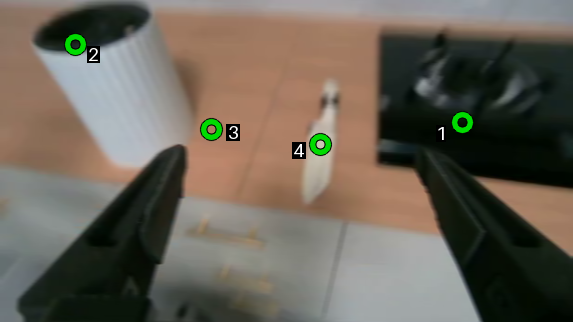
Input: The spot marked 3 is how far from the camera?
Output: In camera coordinates, the spot marked 3 has a depth of 552 mm.
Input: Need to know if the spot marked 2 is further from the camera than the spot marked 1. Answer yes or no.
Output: No.
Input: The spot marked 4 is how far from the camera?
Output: The spot marked 4 lies at roughly 509 mm from the camera.
